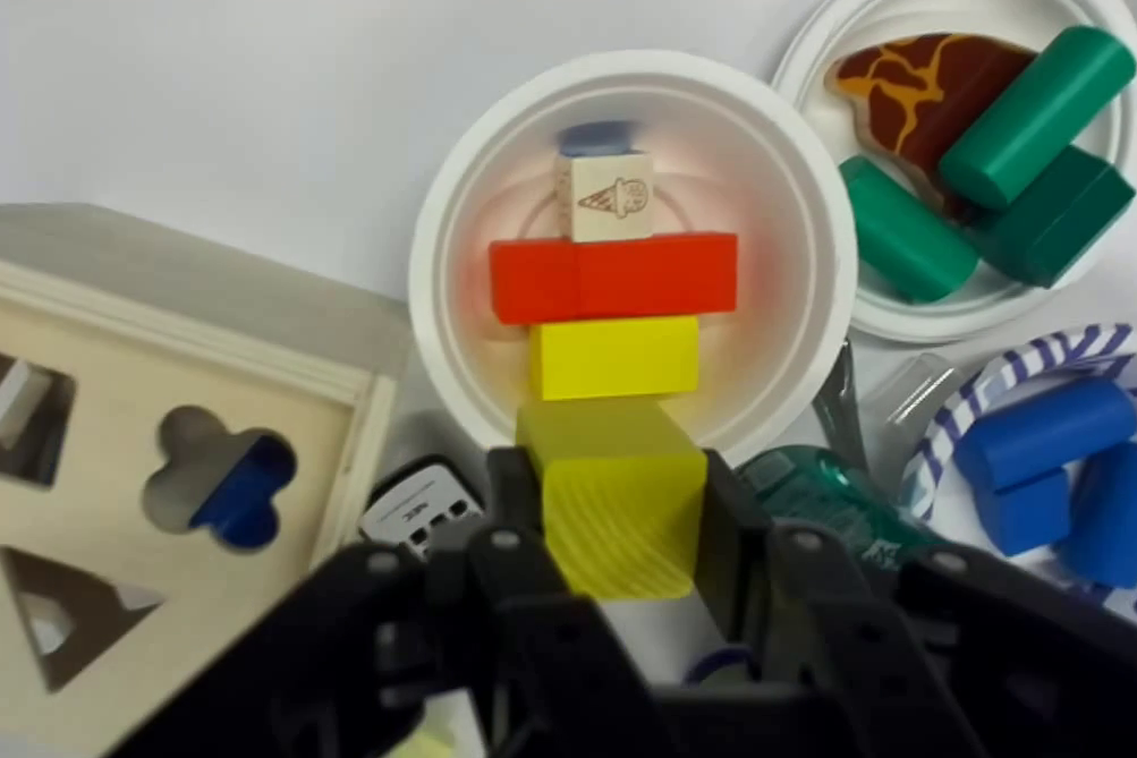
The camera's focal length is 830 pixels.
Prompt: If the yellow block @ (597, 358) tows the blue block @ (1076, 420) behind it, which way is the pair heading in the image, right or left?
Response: left

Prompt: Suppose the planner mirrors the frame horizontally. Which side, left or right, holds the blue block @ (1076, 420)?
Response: left

